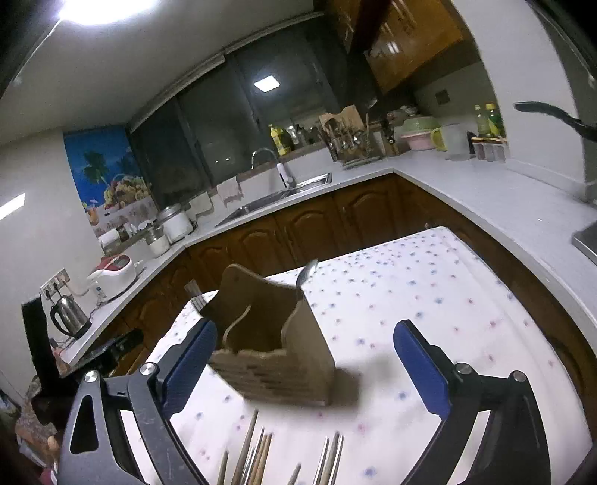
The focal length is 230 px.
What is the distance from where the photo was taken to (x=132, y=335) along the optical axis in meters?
0.190

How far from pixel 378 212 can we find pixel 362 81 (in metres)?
1.186

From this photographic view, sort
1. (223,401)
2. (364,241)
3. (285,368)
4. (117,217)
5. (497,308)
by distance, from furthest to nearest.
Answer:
(117,217) > (364,241) > (223,401) > (497,308) > (285,368)

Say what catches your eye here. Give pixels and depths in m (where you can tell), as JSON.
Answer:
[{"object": "white counter", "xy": [485, 187], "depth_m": 0.461}, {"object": "fork", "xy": [196, 294], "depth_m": 0.281}, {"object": "spoon", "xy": [308, 274]}, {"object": "black pan handle", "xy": [548, 108]}, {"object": "kettle", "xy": [71, 317]}, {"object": "wooden utensil holder", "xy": [268, 336], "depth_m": 0.277}]

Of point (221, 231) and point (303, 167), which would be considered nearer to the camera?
point (221, 231)

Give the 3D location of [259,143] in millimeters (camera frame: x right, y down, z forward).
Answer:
(-379, -954, 1767)

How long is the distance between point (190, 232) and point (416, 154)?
1817 millimetres

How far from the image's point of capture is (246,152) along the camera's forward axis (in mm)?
1812

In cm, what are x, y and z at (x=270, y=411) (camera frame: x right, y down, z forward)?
(-4.5, 21.2, 25.9)

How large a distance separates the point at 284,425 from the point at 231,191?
6.017 ft

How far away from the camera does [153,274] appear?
114.3 centimetres

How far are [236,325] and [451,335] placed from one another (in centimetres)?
27.3

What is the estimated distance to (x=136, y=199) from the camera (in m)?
1.790

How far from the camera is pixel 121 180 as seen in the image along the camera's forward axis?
1614 millimetres

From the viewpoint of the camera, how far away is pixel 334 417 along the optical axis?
8.82 inches

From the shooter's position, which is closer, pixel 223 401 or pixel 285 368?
pixel 285 368

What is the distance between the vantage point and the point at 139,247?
1.599 metres

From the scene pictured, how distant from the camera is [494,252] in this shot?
1.122ft
